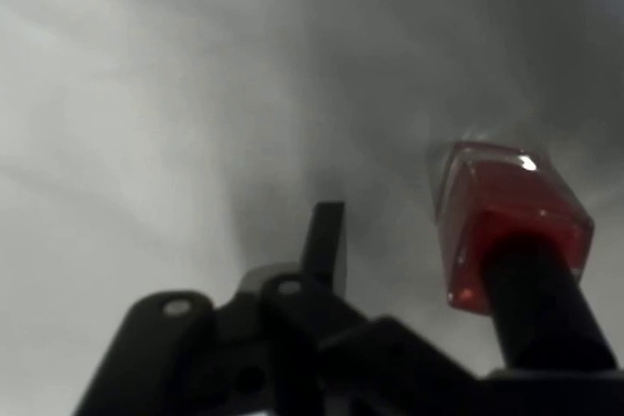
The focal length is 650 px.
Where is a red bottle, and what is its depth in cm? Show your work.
Position in the image: (505, 197)
Endpoints: (439, 232), (585, 212)
Size in the image = √((585 - 439)² + (232 - 212)²) = 147 px
True size ≈ 3.4 cm
Distance from the camera = focal length · true size / size in the image = 650 · 3.4 / 147 = 15.0 cm
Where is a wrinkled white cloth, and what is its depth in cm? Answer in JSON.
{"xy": [172, 14], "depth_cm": 16.2}
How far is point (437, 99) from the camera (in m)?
0.17
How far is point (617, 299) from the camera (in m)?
0.18
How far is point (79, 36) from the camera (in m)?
0.16
